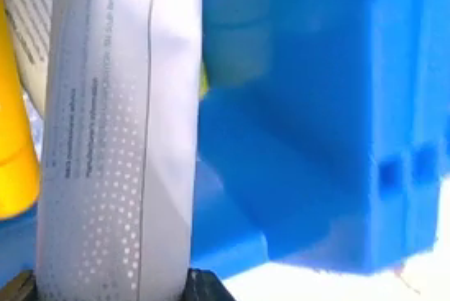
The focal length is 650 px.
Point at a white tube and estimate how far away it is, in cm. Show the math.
Pixel: (125, 38)
Edge pixels: (48, 98), (196, 106)
Size in the image = sqrt((196 - 48)^2 + (106 - 98)^2) = 148 px
Real size: about 3.1 cm
Depth = focal length * real size / size in the image = 650 * 3.1 / 148 = 13.6 cm
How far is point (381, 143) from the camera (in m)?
0.15
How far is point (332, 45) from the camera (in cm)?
15.2
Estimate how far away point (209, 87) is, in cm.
22.7
